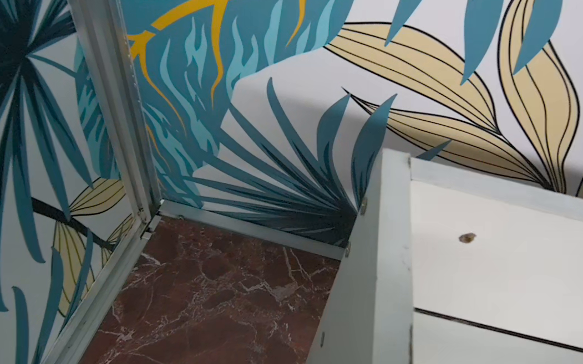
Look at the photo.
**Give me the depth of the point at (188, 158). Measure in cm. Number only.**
51.9

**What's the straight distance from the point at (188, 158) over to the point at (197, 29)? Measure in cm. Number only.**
18.2

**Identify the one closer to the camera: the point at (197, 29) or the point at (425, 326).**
point at (425, 326)

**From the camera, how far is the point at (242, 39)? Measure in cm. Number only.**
38.1

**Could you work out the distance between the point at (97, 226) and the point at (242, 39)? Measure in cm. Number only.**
30.6

